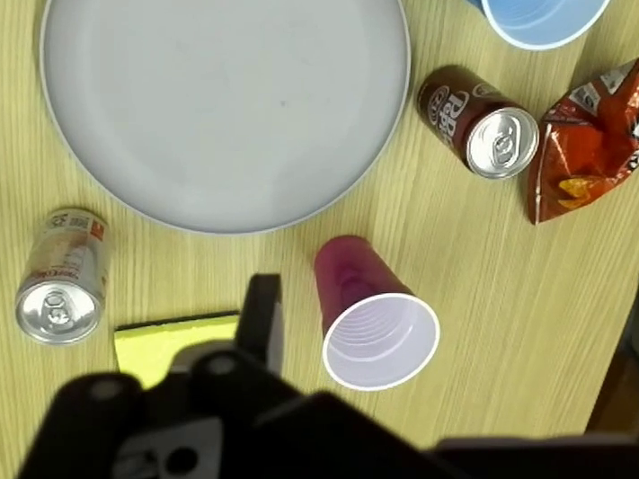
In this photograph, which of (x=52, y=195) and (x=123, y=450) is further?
(x=52, y=195)

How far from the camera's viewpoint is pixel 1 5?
44.3cm

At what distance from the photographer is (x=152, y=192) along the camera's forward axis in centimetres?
52.1

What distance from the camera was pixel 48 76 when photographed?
45.9 centimetres

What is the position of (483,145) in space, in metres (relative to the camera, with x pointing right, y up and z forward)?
(0.113, 0.065, 0.451)

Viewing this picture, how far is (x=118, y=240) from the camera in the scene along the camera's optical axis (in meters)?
0.54

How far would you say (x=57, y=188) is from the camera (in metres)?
0.51

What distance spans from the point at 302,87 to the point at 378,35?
70 millimetres

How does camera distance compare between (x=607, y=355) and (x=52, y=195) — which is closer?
(x=52, y=195)

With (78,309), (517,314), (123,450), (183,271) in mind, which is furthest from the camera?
(517,314)

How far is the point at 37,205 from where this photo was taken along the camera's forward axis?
1.691 ft

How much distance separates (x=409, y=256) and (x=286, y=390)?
51.2 cm

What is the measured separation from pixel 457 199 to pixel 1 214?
0.38 m

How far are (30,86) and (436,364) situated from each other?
0.46m

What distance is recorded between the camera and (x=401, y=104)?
1.705ft

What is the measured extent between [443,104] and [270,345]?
39.5 centimetres

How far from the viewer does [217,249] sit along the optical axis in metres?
0.57

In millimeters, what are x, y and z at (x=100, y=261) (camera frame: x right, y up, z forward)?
(-161, -16, 490)

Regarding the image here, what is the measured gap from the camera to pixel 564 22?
1.407 feet

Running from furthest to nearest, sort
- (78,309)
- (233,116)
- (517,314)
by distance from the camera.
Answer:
(517,314), (233,116), (78,309)

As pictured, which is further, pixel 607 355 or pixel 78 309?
pixel 607 355

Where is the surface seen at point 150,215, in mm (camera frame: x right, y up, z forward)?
(-133, 19, 523)

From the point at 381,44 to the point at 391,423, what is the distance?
0.41 m
